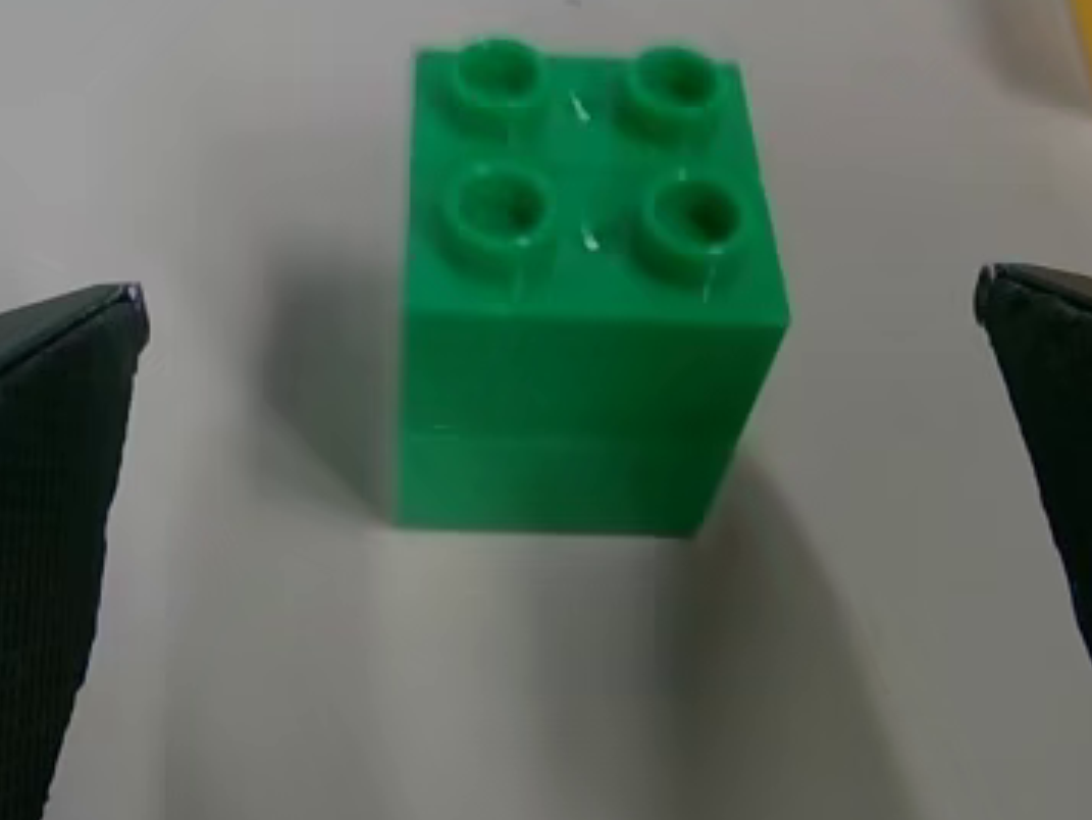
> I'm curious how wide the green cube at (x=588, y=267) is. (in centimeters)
3.2 centimeters.
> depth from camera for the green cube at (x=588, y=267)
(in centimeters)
10.2 centimeters.
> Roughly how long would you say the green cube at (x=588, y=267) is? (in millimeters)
48 millimeters.
